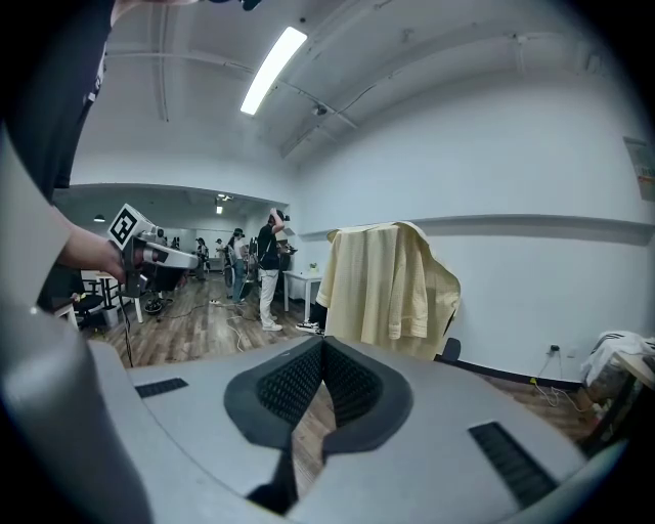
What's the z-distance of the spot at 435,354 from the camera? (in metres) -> 0.390
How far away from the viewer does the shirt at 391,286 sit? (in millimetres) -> 415
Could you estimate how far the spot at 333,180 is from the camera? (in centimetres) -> 250.1
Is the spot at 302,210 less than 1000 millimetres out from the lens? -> No.
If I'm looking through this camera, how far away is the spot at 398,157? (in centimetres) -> 159.2
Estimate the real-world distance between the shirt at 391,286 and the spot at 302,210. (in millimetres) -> 3140
